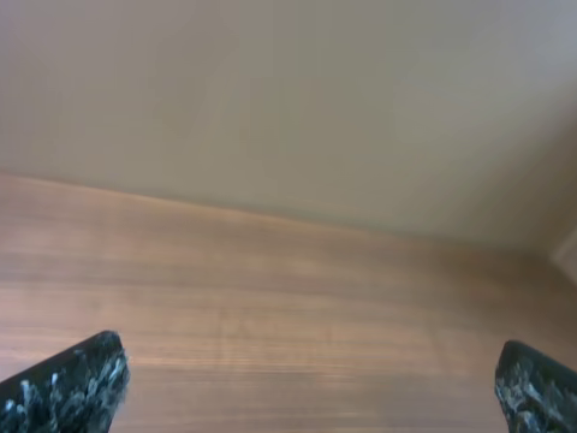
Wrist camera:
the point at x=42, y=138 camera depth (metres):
0.70
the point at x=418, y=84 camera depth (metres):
0.73
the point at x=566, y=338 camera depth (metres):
0.77
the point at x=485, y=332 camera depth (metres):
0.71
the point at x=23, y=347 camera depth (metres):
0.47
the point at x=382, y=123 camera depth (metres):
0.77
